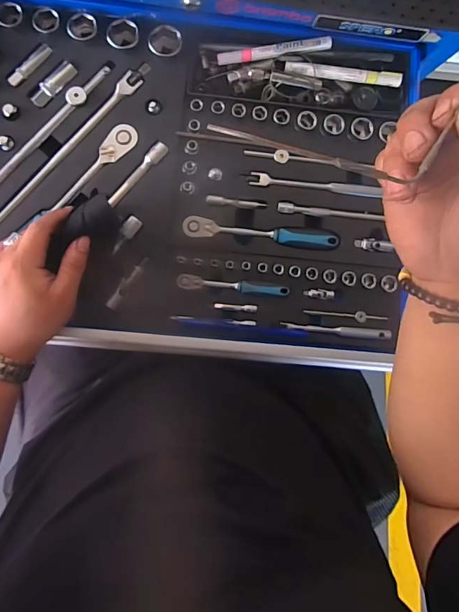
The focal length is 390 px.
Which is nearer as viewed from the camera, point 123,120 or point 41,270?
point 41,270

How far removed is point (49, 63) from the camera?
16.40 inches

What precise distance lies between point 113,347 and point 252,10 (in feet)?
1.331

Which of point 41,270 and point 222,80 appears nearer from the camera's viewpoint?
point 41,270

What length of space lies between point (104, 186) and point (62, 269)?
0.128 metres

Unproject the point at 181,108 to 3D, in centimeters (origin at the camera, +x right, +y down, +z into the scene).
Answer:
(-6.0, -24.4, 44.2)

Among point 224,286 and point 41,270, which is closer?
point 41,270

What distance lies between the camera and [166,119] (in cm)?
44.1

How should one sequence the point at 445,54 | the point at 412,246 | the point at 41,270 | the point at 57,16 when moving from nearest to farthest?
the point at 412,246
the point at 41,270
the point at 57,16
the point at 445,54

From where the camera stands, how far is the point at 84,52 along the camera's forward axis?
41.7 centimetres

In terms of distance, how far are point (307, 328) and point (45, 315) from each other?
0.293 meters

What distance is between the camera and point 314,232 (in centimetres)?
48.1

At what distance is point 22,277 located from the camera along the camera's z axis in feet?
1.135

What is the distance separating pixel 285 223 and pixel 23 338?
309mm

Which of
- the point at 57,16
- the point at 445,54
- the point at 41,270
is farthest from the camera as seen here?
the point at 445,54

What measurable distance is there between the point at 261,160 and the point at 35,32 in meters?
0.319

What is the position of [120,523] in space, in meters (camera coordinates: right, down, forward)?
(-0.071, 0.133, 0.284)

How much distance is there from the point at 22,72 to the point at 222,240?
0.317 metres

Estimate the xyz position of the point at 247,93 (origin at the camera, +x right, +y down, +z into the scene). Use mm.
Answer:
(22, -271, 456)

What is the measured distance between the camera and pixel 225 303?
474 millimetres

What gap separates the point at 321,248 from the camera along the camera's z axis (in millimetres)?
482

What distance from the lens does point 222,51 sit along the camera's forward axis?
1.431 ft

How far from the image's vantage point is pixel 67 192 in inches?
17.22
